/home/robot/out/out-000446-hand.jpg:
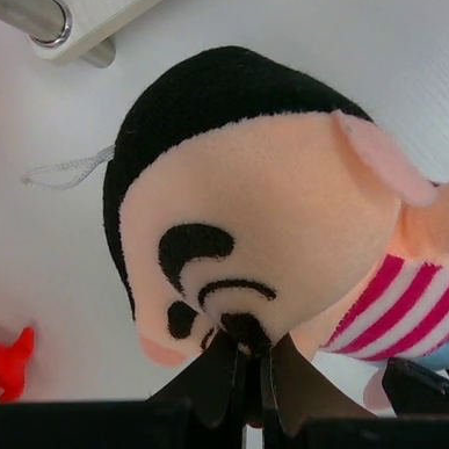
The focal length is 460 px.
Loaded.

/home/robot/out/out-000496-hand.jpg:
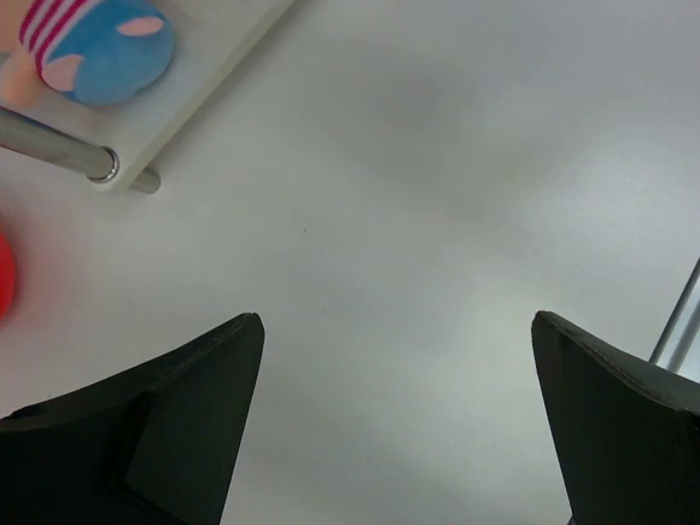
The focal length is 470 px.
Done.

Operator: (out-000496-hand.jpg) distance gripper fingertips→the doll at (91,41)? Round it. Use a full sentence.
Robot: From the fingertips, the distance to the doll at (91,41) comes to 0.31 m.
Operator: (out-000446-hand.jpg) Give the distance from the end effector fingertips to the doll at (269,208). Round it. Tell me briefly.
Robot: Distance from the fingertips to the doll at (269,208): 0.06 m.
